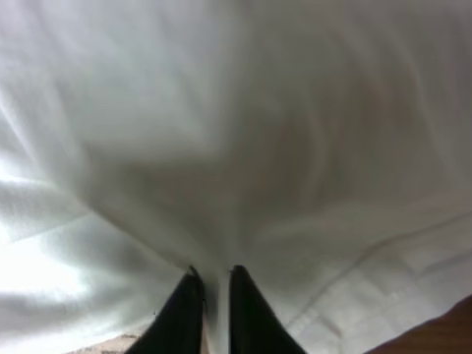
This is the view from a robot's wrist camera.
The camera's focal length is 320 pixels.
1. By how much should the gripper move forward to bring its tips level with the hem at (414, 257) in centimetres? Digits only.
2.1
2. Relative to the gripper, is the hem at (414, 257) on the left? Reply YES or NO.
NO.
